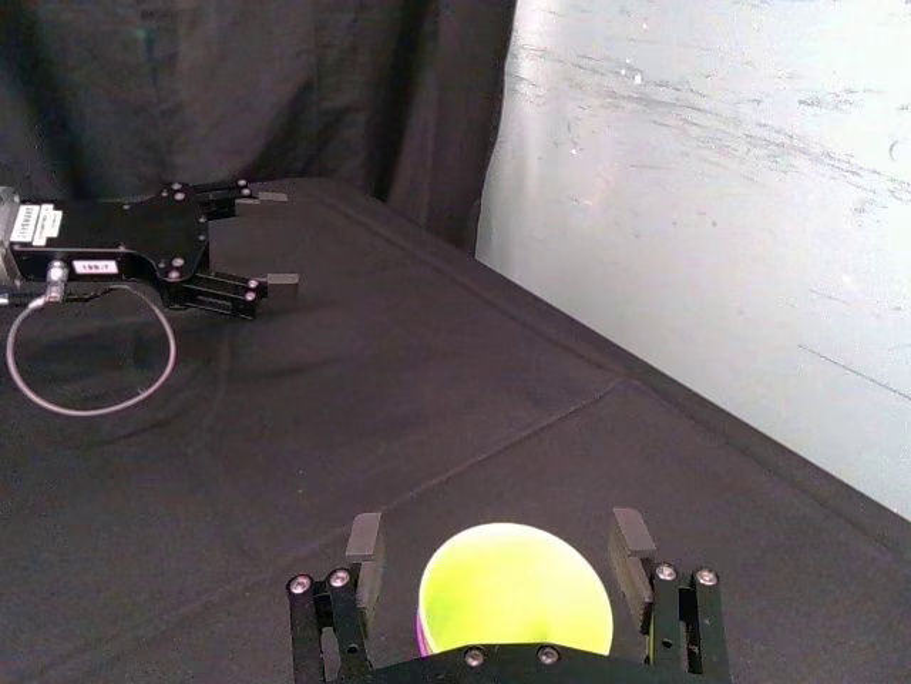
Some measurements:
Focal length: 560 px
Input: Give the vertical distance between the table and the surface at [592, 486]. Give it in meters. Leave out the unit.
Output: 0.000
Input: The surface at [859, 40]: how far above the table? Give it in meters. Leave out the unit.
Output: 0.246
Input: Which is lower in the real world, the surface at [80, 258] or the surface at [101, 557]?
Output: surface at [101, 557]
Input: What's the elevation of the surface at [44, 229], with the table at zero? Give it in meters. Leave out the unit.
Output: 0.128
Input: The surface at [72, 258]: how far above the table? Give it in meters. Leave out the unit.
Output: 0.115
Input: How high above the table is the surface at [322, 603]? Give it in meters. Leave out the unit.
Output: 0.133
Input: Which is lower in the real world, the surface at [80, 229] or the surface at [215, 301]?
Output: surface at [215, 301]
